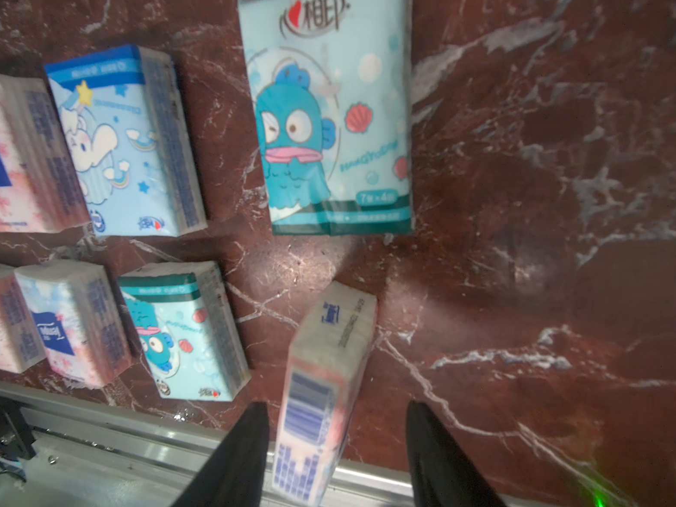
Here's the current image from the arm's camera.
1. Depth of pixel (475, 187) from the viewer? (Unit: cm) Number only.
11.5
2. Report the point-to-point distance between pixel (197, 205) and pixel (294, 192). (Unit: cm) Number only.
7.0
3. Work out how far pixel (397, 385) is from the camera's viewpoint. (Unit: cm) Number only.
15.6
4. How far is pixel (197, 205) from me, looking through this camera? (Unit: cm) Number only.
14.8
